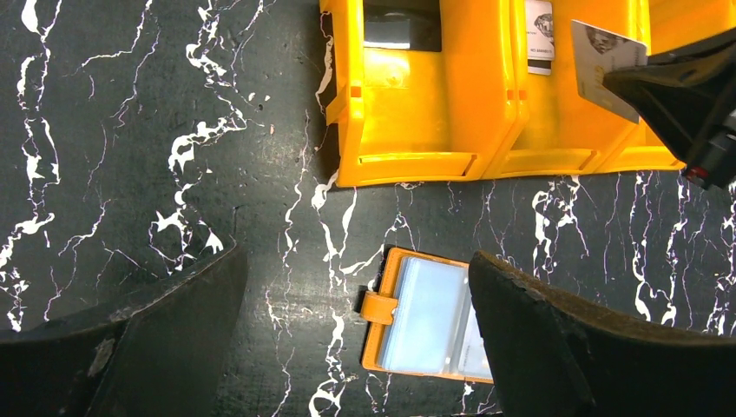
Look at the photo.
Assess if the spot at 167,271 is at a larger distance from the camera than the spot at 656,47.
no

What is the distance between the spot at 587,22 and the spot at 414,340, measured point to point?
31.5 cm

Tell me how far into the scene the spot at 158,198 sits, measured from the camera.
26.8 cm

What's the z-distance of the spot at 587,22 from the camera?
32.7 cm

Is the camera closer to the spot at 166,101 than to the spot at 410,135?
yes

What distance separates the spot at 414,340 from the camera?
31.1 cm

